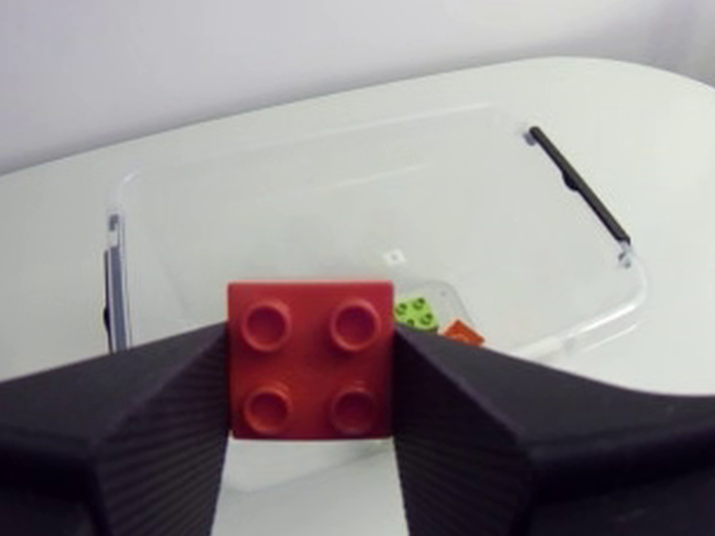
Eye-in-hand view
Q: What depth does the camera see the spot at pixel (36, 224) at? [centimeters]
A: Its depth is about 50 centimeters.
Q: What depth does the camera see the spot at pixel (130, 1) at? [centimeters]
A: Its depth is about 46 centimeters.
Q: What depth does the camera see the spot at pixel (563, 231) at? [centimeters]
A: Its depth is about 33 centimeters.
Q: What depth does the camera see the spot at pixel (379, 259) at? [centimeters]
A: Its depth is about 44 centimeters.
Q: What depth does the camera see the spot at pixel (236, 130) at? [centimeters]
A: Its depth is about 60 centimeters.
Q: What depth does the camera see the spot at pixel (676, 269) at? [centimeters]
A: Its depth is about 50 centimeters.
